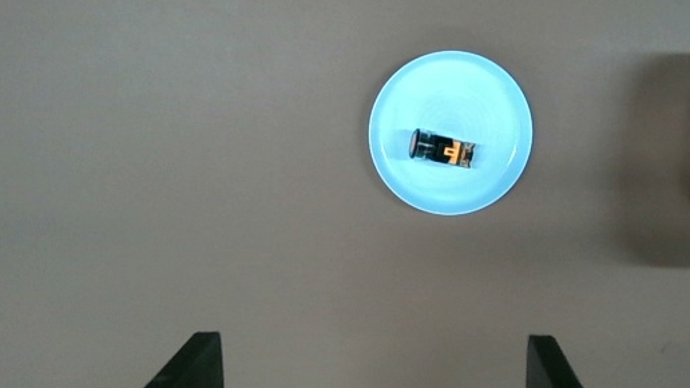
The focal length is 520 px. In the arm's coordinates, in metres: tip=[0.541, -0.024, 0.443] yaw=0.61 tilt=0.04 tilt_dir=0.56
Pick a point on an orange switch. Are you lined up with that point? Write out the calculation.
Orange switch: at (445, 149)
Where the gripper would land: (385, 186)
Gap right in the image ≈ 0.068 m
Gap up in the image ≈ 0.045 m
Image right, in the arm's axes = (cos(yaw), sin(yaw)) = (cos(0.61), sin(0.61)) = (0.820, 0.573)
Image up, in the arm's axes = (-sin(yaw), cos(yaw)) = (-0.573, 0.820)
Move = gap right · image right + gap up · image up = 0.068 · (0.820, 0.573) + 0.045 · (-0.573, 0.820) = (0.030, 0.076) m
Target = tip + move = (0.541, -0.024) + (0.030, 0.076) = (0.571, 0.052) m
Distance to move = √(0.030² + 0.076²) = 0.082 m
Lined up (within 0.02 m)? 0.082 ≥ 0.02, so no
